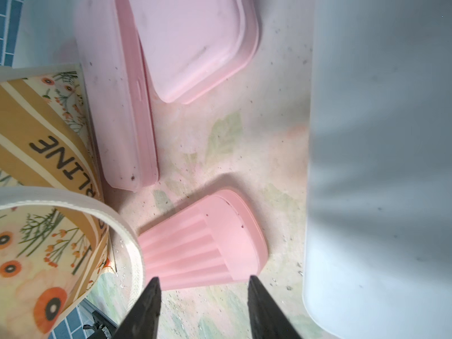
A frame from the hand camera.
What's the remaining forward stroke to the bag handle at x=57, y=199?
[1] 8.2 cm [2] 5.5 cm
2
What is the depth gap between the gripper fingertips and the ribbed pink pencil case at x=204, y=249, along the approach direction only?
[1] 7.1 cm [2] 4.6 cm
1
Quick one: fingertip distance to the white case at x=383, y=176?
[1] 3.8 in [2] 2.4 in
1
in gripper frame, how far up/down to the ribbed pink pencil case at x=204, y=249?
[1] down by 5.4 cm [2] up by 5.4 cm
1
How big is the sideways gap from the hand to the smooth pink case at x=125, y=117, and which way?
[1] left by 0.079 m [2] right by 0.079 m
1
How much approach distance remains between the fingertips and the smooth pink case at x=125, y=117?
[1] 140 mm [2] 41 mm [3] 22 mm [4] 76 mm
1
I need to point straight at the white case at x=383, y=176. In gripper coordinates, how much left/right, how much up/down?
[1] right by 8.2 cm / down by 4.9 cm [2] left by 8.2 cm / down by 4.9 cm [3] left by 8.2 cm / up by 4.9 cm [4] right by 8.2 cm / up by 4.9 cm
4
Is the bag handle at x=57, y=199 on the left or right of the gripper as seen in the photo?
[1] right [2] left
2
